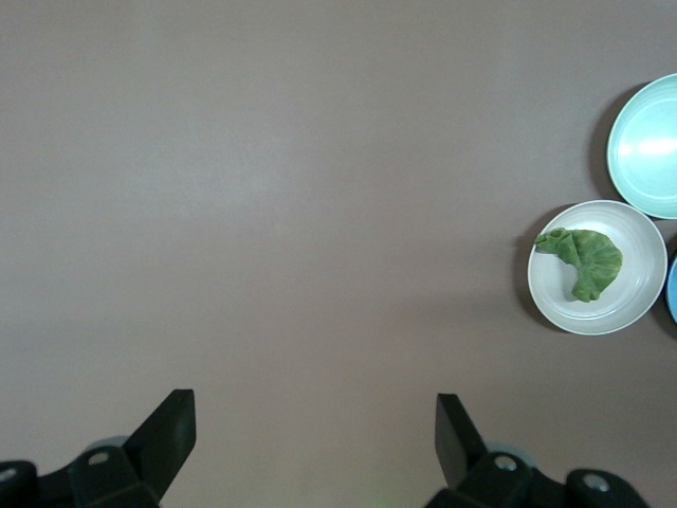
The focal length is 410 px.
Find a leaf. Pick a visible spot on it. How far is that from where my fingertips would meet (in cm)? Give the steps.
Where the fingertips would meet: at (316, 413), depth ≈ 16.4 cm
Leaf: at (586, 249), depth ≈ 59.0 cm
Forward = object depth − fingertip depth = 59.0 − 16.4 = 42.6 cm
Right of the fingertips ≈ 36.5 cm
Down from the fingertips ≈ -7.6 cm
Total distance = √(forward² + right² + down²) = √(42.6² + 36.5² + (-7.6)²) = 56.6 cm
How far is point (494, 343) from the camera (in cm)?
63.8
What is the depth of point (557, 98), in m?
0.58
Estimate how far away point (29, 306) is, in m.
0.66
